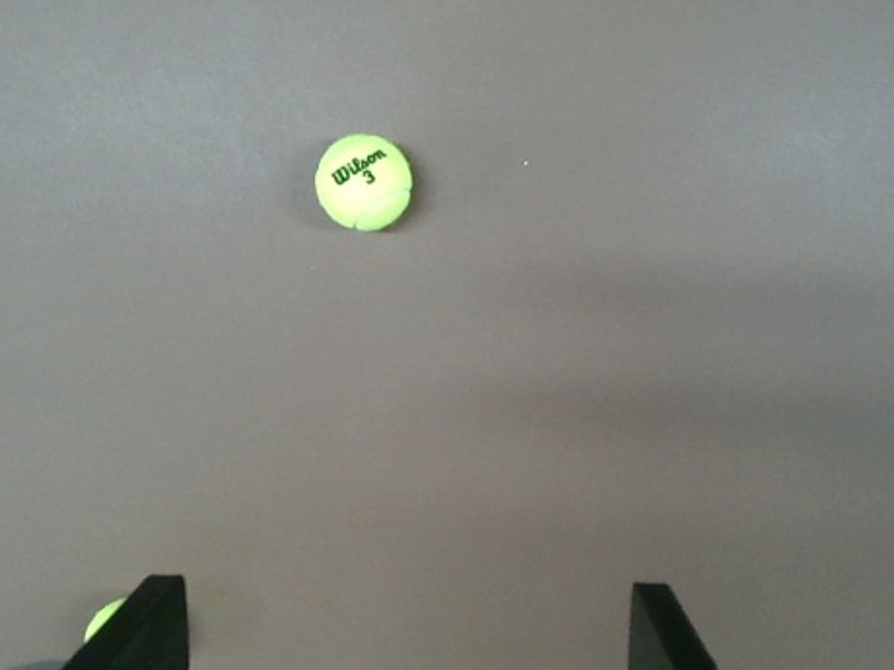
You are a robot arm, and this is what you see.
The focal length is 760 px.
The left/right gap between the gripper fingers and the Wilson tennis ball at [362, 183] measures 5.6 cm left.
To bring the jaws onto the Wilson tennis ball at [362, 183] vertically in the wrist view, the gripper should travel 13.9 cm up.
The along-axis distance from the fingertips to the Wilson tennis ball at [362, 183] works out to 36.9 cm.
